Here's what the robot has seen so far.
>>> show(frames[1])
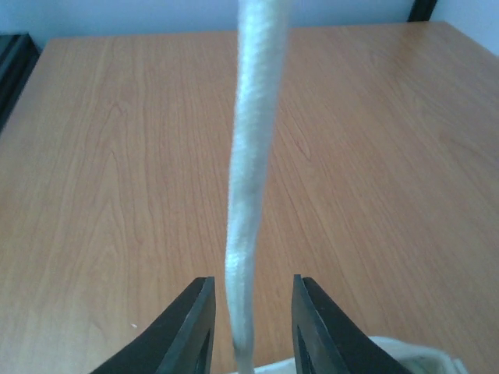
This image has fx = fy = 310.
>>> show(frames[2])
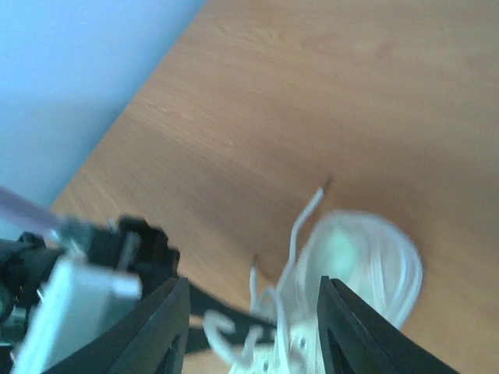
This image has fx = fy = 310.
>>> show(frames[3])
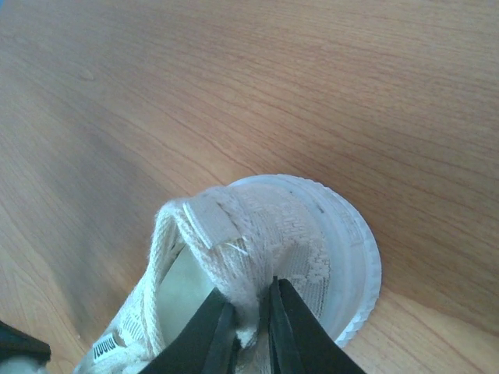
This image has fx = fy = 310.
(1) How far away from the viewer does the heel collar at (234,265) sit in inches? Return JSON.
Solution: {"estimate_in": 3.1}
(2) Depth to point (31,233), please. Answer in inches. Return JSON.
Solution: {"estimate_in": 11.3}
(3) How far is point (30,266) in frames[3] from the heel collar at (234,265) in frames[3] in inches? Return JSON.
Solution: {"estimate_in": 11.2}
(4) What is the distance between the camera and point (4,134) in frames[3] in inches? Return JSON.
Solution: {"estimate_in": 14.1}
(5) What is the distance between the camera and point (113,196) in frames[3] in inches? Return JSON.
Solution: {"estimate_in": 9.3}
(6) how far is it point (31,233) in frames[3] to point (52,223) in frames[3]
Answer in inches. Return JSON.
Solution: {"estimate_in": 1.4}
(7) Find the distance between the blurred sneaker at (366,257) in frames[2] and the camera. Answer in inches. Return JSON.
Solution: {"estimate_in": 7.5}
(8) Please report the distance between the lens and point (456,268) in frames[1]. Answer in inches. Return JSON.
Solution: {"estimate_in": 9.6}
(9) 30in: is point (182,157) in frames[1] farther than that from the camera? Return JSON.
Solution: {"estimate": false}
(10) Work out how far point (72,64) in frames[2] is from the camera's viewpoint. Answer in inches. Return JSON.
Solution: {"estimate_in": 21.8}
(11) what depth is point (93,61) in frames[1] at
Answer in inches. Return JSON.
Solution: {"estimate_in": 17.2}
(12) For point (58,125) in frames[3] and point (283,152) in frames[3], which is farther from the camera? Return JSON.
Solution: {"estimate": "point (58,125) in frames[3]"}
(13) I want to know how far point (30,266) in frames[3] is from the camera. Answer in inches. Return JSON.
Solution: {"estimate_in": 10.9}
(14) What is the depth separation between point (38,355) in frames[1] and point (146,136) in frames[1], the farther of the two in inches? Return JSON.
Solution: {"estimate_in": 5.5}
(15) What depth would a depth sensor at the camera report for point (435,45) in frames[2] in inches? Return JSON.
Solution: {"estimate_in": 11.9}
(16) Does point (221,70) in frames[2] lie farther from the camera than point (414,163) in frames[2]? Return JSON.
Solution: {"estimate": true}
